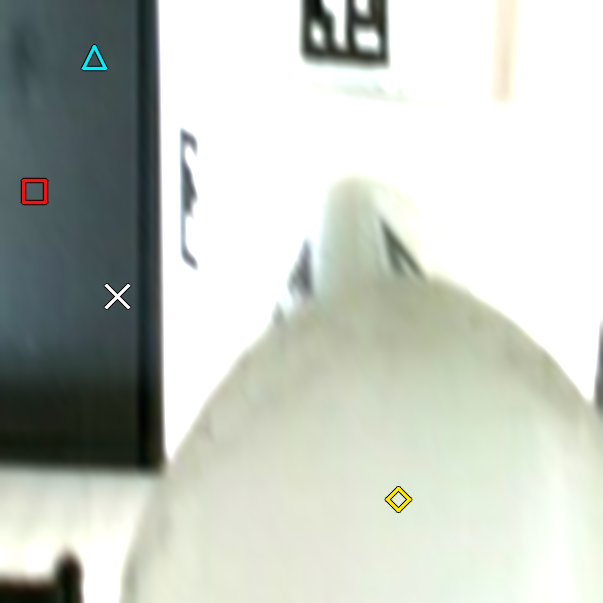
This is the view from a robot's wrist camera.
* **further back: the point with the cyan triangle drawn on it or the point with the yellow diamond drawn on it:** The point with the cyan triangle drawn on it
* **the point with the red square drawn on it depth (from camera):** 19.3 cm
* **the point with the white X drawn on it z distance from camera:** 20.0 cm
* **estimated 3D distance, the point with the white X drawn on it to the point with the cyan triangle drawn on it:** 3.6 cm
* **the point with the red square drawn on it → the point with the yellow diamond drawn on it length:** 15.6 cm
